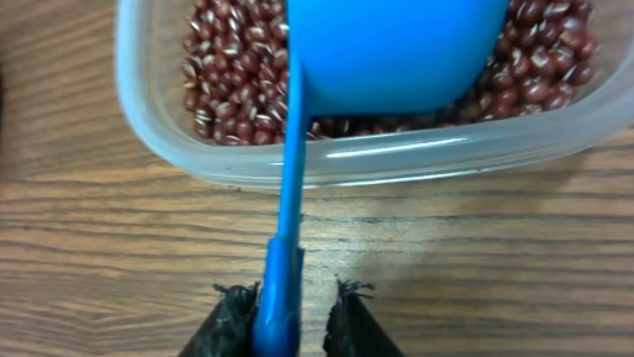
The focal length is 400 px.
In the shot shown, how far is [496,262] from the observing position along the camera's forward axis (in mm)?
161

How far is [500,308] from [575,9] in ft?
0.354

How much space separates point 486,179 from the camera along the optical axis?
165 millimetres

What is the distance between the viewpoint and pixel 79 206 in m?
0.210

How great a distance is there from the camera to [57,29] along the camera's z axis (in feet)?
0.761

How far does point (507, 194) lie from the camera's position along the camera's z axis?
0.163 m

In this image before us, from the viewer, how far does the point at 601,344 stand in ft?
0.491

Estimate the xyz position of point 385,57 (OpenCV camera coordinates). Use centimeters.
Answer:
(1.6, -2.8, 9.2)

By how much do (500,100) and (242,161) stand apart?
0.261ft

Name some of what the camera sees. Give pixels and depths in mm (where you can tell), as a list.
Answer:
- clear tub (403,162)
- blue scoop (403,15): 87 mm

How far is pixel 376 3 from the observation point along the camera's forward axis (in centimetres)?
8.6

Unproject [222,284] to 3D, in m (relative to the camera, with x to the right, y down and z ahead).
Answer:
(-0.044, 0.049, 0.185)

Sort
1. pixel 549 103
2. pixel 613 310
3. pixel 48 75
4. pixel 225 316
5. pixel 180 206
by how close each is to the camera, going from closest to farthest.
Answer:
pixel 225 316 < pixel 549 103 < pixel 613 310 < pixel 180 206 < pixel 48 75

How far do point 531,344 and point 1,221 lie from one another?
27.1 cm

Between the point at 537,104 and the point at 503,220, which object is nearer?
the point at 537,104

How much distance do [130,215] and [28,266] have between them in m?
0.068

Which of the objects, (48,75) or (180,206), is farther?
(48,75)

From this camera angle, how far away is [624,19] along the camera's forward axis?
0.161 m
